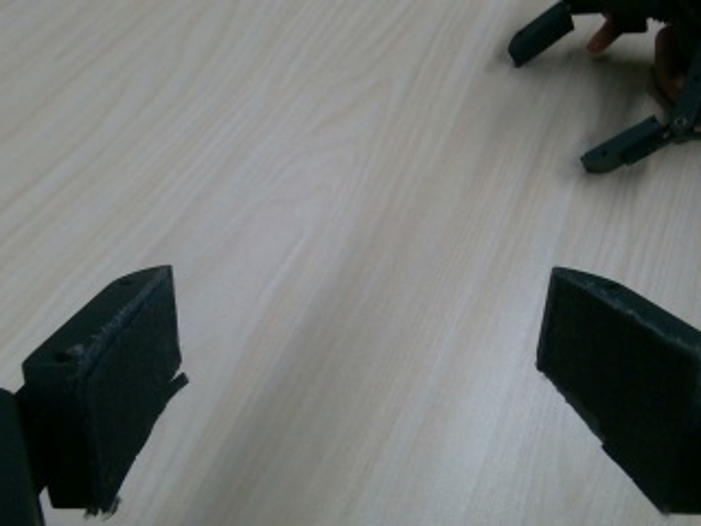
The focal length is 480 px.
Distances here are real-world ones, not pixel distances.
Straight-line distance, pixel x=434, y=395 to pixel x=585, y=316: 14.4 cm.
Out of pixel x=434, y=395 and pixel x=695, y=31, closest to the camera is pixel x=434, y=395.
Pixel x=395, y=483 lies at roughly 20.2 cm from the camera.
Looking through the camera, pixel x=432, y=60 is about 32.6 cm away.
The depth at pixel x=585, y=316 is 8.7 cm.
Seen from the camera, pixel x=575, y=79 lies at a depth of 33.4 cm.
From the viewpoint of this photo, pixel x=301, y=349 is 22.2 cm away.
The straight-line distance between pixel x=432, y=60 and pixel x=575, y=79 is 9.8 cm.
